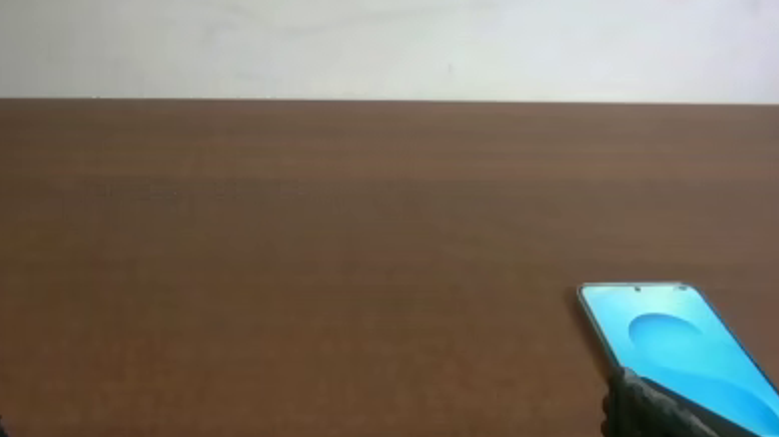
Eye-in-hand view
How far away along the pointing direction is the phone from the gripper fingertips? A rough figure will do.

199 mm ahead.

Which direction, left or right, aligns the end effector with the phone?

Should be right.

